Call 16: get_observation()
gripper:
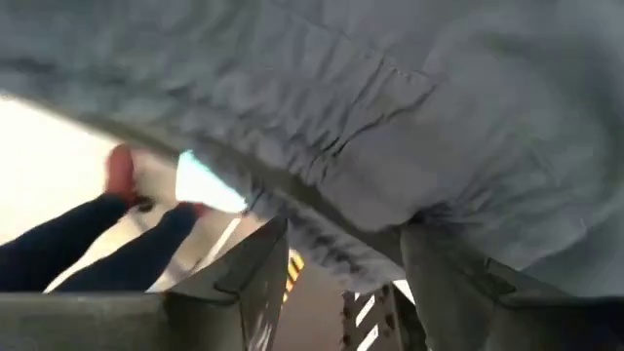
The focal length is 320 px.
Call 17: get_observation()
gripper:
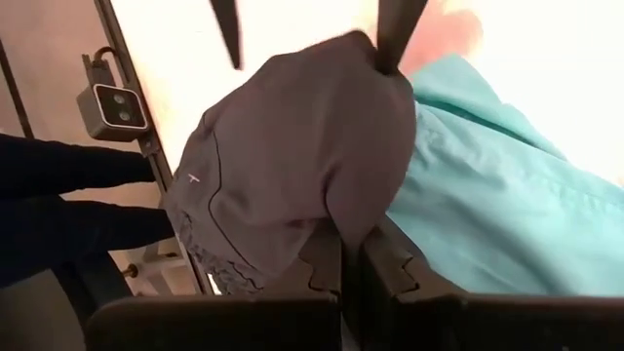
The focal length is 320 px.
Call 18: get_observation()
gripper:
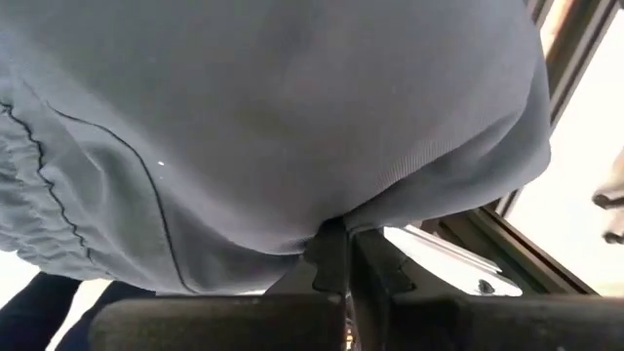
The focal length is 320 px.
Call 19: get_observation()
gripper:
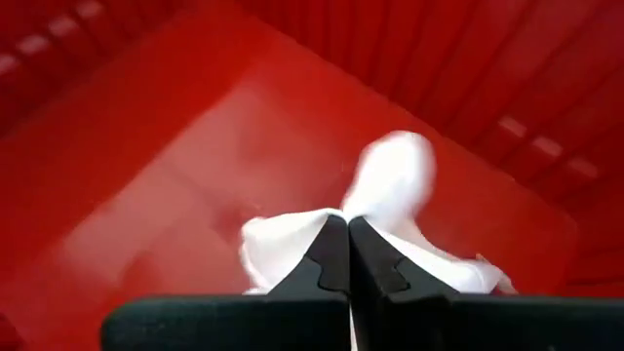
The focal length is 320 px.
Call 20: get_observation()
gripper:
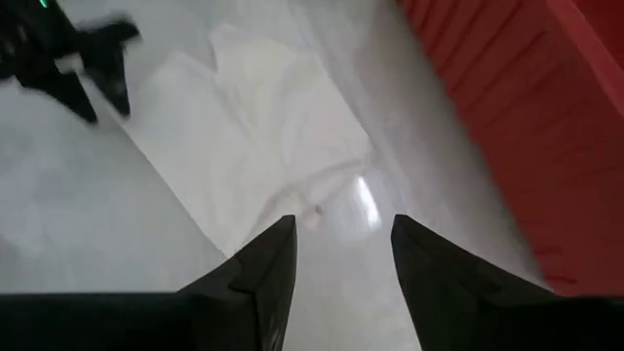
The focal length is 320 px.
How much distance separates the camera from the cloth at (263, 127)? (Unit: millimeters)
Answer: Roughly 455 millimetres
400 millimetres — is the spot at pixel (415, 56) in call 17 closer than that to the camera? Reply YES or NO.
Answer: YES
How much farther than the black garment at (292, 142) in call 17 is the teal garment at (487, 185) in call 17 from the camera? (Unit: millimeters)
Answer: Roughly 70 millimetres
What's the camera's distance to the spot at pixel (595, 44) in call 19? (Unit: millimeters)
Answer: Roughly 192 millimetres
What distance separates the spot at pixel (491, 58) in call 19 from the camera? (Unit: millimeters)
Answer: Roughly 240 millimetres
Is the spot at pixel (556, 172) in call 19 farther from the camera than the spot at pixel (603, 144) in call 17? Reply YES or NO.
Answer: YES
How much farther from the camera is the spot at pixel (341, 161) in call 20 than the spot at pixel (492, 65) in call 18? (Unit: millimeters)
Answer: 344 millimetres
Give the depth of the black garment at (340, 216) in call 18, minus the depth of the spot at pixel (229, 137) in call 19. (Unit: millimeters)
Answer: -228 millimetres
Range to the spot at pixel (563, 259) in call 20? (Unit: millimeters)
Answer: Roughly 318 millimetres
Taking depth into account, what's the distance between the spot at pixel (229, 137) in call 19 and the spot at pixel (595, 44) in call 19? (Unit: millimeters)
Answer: Roughly 298 millimetres
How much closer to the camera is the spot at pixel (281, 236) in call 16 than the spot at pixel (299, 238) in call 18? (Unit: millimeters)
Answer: 21 millimetres
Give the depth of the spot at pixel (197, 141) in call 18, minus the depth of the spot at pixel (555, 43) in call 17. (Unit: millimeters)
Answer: -90 millimetres
